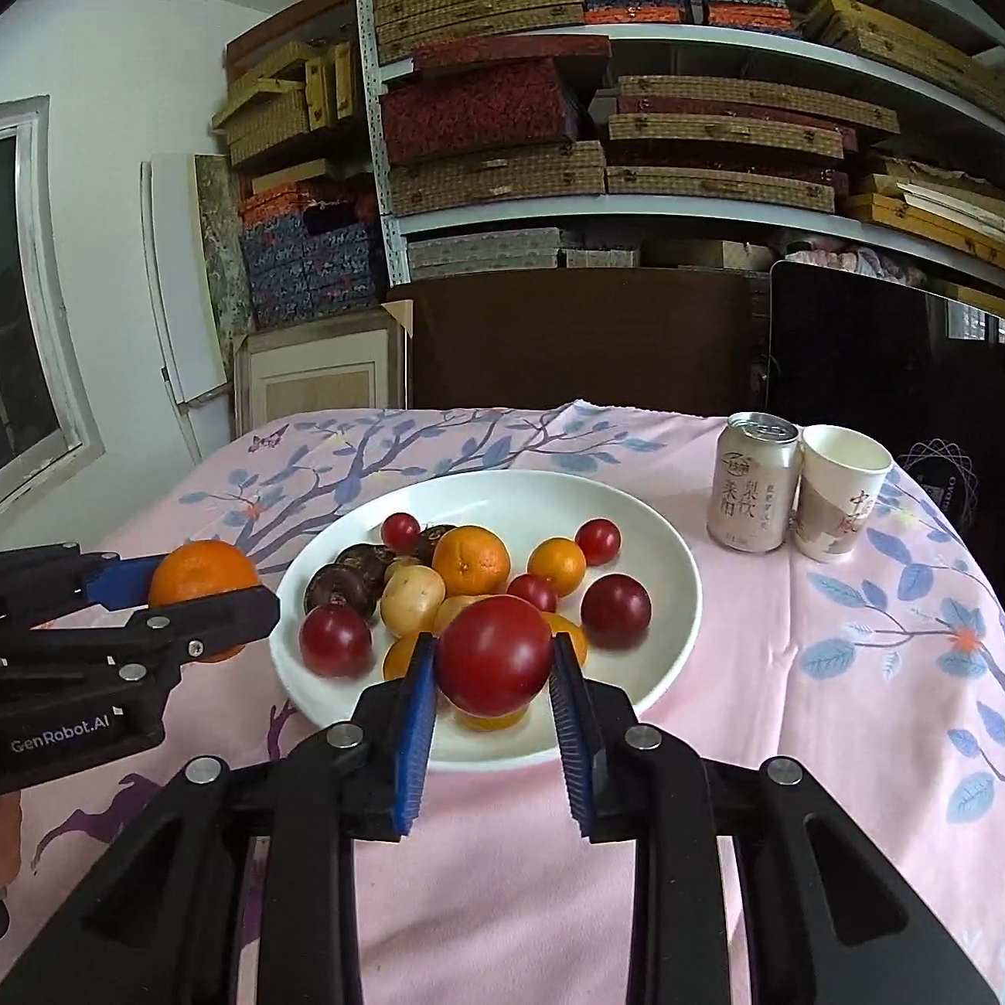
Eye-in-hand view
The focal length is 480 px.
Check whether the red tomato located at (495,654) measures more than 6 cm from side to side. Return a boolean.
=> false
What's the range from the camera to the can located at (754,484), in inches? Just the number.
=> 11.1
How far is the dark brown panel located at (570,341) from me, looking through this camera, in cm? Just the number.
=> 102.6
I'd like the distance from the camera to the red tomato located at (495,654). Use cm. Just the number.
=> 11.0
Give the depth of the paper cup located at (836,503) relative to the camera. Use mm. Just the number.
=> 258
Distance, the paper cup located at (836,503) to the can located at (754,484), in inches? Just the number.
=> 2.4
